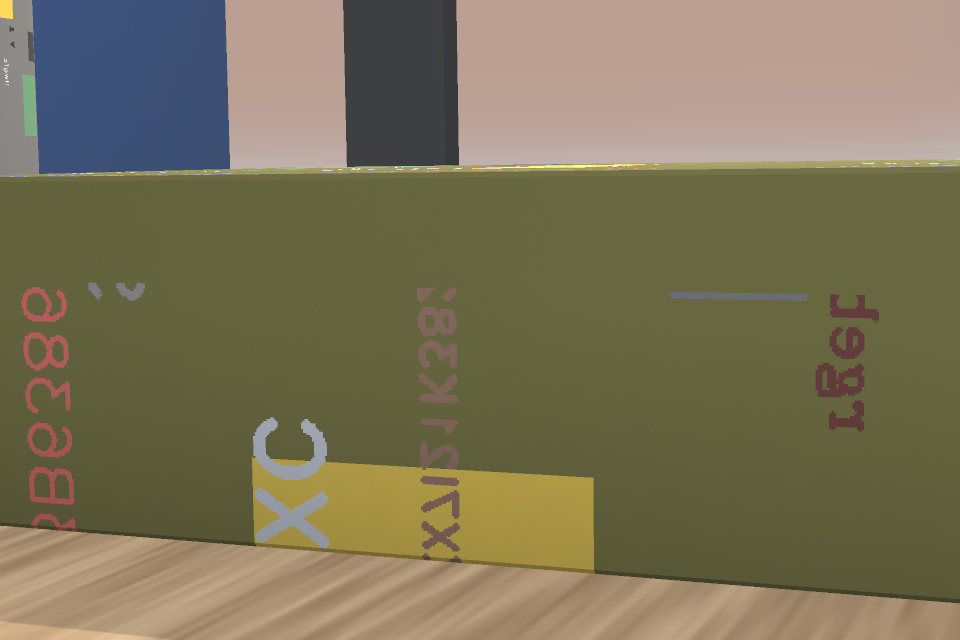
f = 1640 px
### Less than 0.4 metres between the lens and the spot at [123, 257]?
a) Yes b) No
a

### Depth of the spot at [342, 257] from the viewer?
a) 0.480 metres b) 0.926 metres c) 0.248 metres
c

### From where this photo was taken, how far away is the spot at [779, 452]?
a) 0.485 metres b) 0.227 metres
b

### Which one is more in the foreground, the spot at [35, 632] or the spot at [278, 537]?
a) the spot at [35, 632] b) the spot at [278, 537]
a

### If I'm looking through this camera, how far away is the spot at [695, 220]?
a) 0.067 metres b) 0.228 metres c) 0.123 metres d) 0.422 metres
b

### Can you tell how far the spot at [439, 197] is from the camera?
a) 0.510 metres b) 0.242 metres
b

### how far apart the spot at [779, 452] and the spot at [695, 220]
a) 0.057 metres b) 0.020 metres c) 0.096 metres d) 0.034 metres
d

